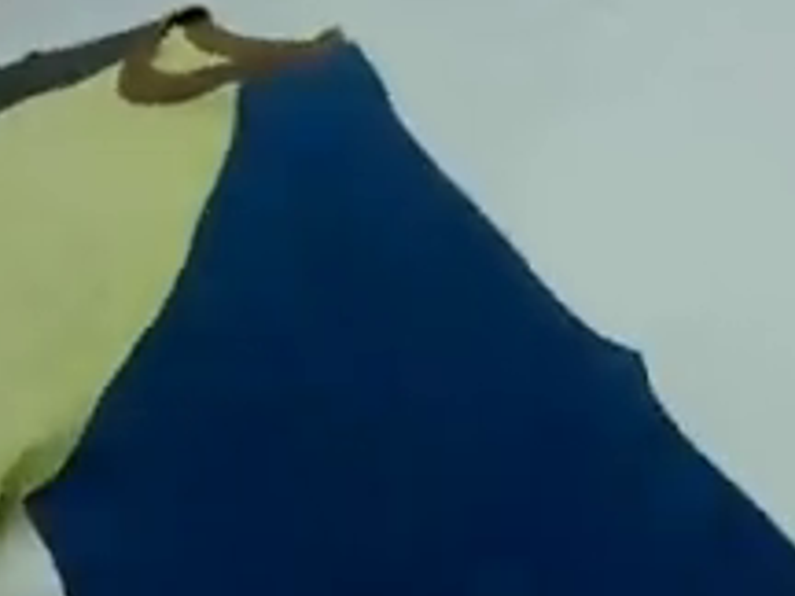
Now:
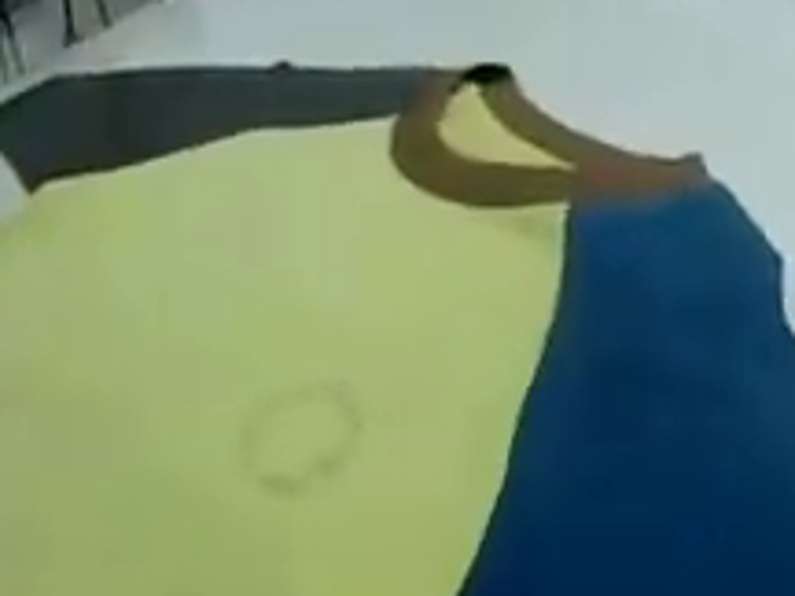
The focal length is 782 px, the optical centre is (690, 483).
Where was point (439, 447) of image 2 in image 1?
[148, 251]
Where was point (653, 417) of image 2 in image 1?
[289, 191]
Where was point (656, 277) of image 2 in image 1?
[298, 111]
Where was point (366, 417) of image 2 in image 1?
[100, 252]
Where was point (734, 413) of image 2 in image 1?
[346, 175]
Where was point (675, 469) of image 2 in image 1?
[303, 216]
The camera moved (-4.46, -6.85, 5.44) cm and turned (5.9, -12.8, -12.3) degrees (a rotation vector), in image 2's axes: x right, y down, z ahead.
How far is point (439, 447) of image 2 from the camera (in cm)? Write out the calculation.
In image 1: (148, 251)
Lens distortion: too large to triangulate
Estimated depth ≈ 16.8 cm
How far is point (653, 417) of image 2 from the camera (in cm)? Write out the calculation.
In image 1: (289, 191)
Lens distortion: too large to triangulate
Estimated depth ≈ 17.2 cm
